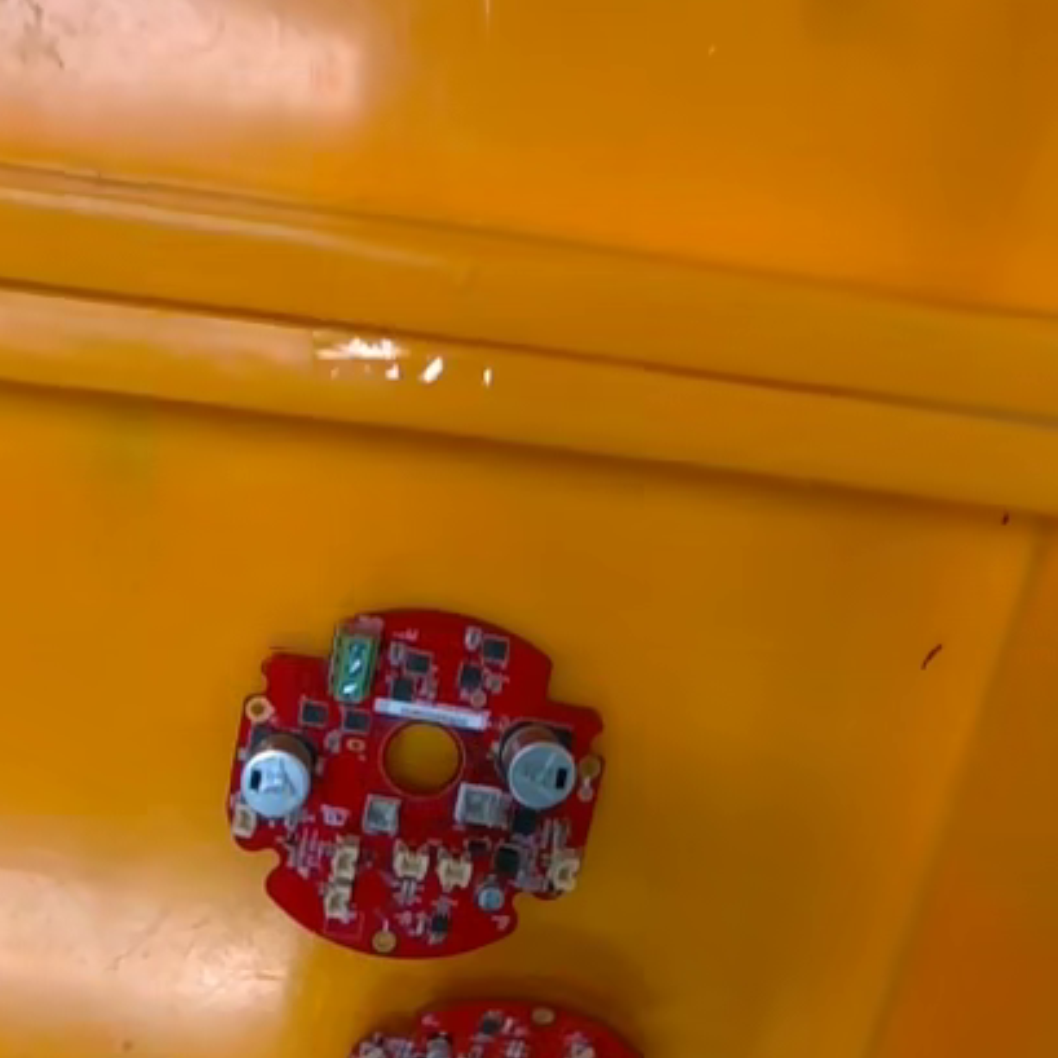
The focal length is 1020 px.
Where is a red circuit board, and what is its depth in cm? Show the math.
Location: (360, 860)
Opposite edges: (389, 952), (441, 614)
Size in pixels = √((441 − 389)² + (952 − 614)²) = 342 px
Actual size ≈ 9.0 cm
Distance = focal length × actual size / size in pixels = 1020 × 9.0 / 342 = 26.8 cm
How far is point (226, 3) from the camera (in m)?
0.209
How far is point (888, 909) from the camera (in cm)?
28.0
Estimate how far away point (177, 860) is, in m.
0.274
